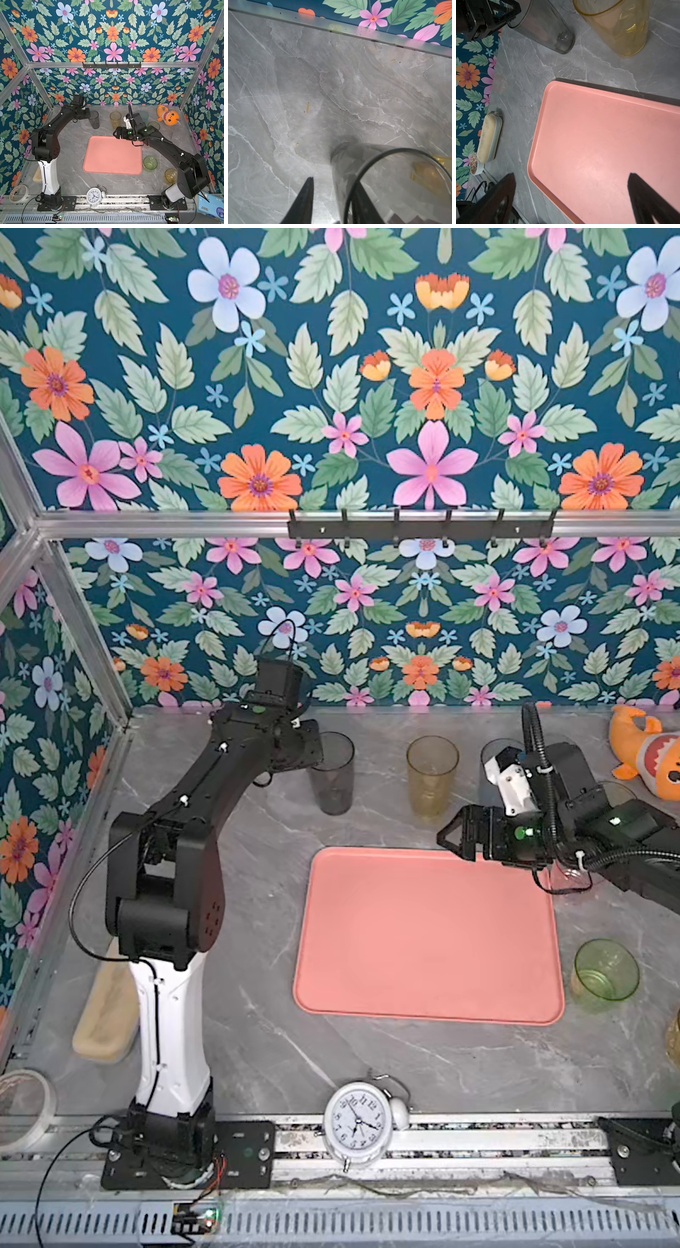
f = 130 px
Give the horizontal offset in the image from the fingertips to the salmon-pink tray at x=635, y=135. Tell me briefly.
Roughly 11.8 cm right for the salmon-pink tray at x=635, y=135.
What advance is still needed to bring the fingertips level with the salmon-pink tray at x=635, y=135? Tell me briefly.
About 12.0 cm along the axis.
